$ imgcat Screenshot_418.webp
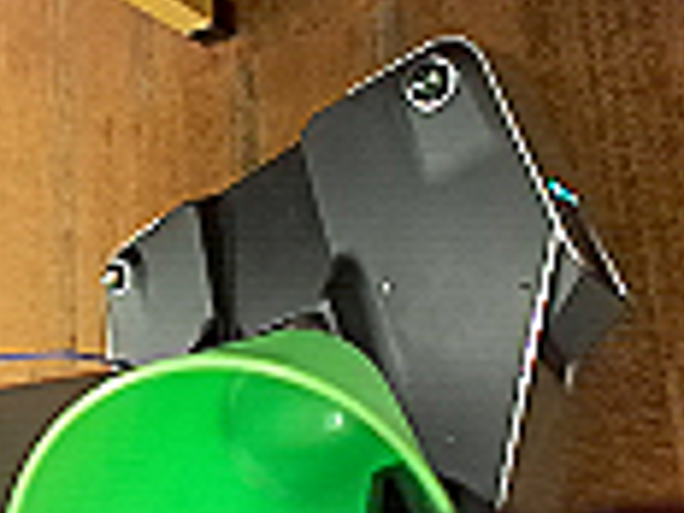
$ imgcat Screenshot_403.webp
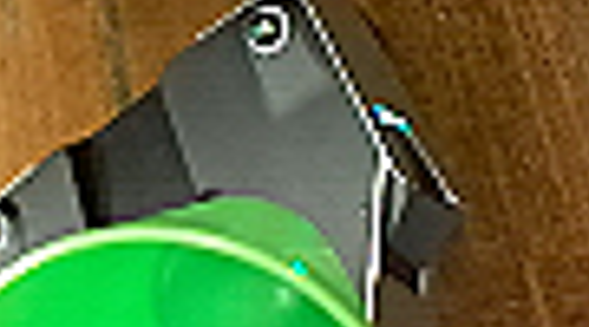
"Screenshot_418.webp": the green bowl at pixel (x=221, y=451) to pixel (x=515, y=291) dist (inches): 13.6
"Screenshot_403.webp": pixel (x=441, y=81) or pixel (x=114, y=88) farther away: pixel (x=114, y=88)
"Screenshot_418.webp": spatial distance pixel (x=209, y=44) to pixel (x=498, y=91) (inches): 30.8
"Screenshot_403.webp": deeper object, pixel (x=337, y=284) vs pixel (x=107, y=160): pixel (x=107, y=160)
